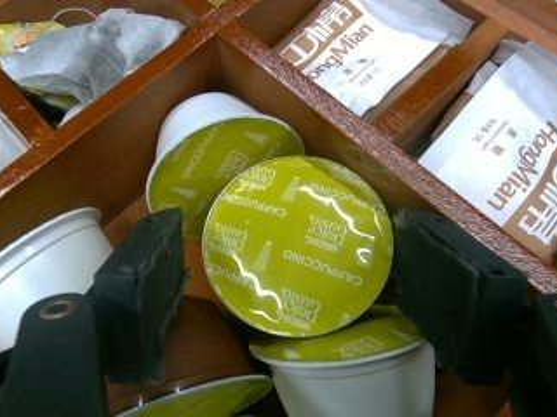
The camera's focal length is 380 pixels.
When you look at this photo, can you tell me which of the two, the point at (101, 310) or the green-lidded cappuccino capsule at (295, 244), is positioned farther away from the camera that took it?
The green-lidded cappuccino capsule at (295, 244).
Where along the depth axis is the point at (192, 343), counting from the camera in cm?
9 cm.
The point at (181, 162) vs the point at (289, 26): is the first one nearer the camera?
Yes.
